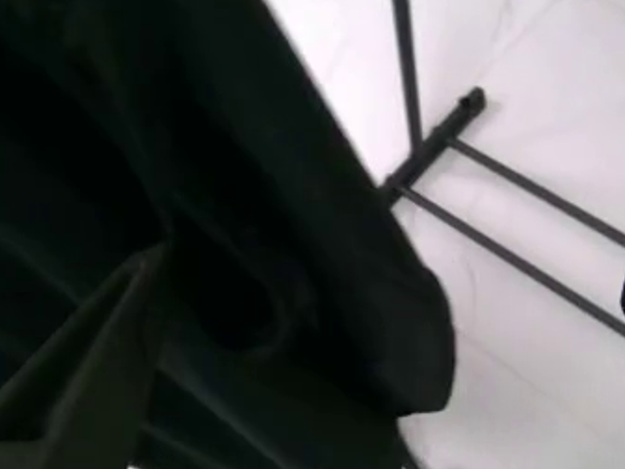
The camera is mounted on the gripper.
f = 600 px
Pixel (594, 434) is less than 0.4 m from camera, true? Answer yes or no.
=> no
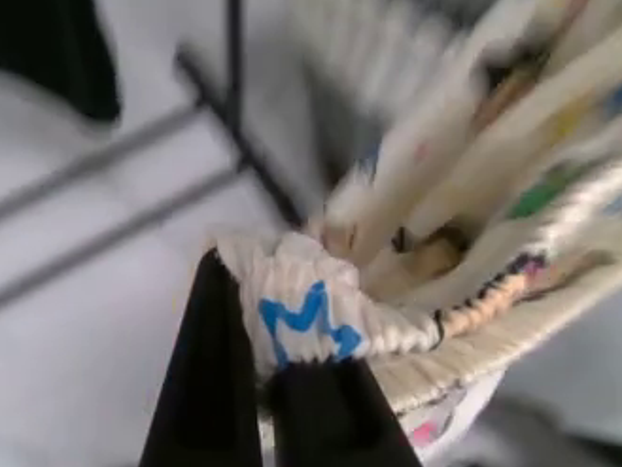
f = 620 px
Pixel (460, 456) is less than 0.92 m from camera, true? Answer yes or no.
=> yes
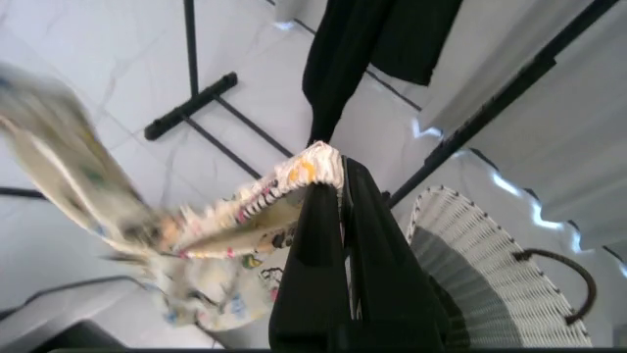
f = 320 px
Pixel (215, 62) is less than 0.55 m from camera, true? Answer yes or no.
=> no
